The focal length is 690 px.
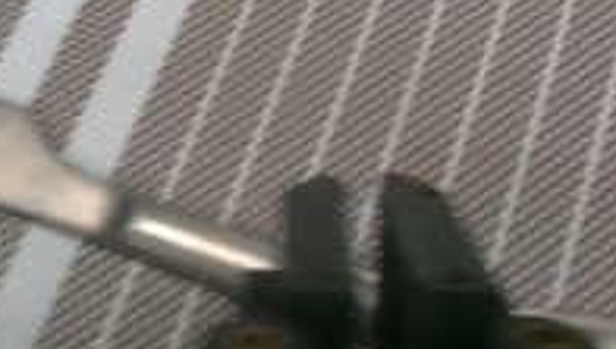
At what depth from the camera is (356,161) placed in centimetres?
13.7

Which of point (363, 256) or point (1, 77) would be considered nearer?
point (363, 256)

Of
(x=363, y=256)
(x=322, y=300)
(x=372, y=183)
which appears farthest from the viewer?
(x=372, y=183)

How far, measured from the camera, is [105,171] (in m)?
0.14

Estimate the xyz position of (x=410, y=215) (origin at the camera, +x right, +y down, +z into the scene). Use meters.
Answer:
(0.013, 0.005, 0.091)

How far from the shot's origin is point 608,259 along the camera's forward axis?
131 millimetres

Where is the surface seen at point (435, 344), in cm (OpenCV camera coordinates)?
(1.4, 1.9, 7.7)

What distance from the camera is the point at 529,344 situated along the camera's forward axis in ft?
0.23

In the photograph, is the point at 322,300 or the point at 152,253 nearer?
the point at 322,300

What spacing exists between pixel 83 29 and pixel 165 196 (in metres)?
0.04

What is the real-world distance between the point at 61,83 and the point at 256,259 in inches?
2.28

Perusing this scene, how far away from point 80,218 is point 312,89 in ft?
0.17

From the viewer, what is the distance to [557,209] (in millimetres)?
134

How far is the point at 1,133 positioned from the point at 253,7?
0.06 m

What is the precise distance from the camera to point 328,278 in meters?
0.08

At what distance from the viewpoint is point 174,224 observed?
0.424ft

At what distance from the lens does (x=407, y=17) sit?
146mm

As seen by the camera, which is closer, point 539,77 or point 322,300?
point 322,300

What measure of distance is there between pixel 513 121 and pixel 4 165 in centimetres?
10.2

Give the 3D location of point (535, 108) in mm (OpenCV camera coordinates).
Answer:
(46, -13, 140)

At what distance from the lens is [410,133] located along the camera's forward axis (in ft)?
0.46

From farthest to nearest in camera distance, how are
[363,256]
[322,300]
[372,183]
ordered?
[372,183] > [363,256] > [322,300]

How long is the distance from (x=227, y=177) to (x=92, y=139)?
0.03 m
